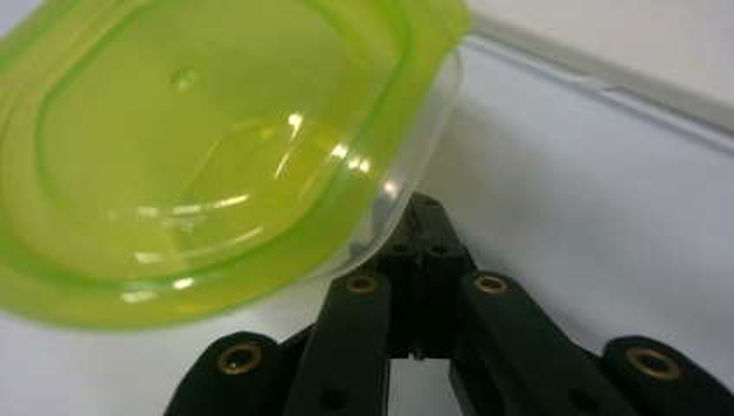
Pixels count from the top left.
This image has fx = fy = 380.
camera-nearest of pixel (606, 269) and the lime-green lid located at (215, 146) = pixel (606, 269)
Euclidean the lime-green lid located at (215, 146)–pixel (64, 188) = 5.8cm
pixel (421, 118) depth from viewpoint = 12.6cm
pixel (345, 82) depth = 14.5cm
depth difference (pixel (508, 23) farther than pixel (681, 262)) = 3.3cm
real distance pixel (681, 262) to pixel (606, 269) = 2.1cm
viewer distance to pixel (608, 18) = 13.9cm
pixel (64, 188) distance from viewpoint = 13.7cm
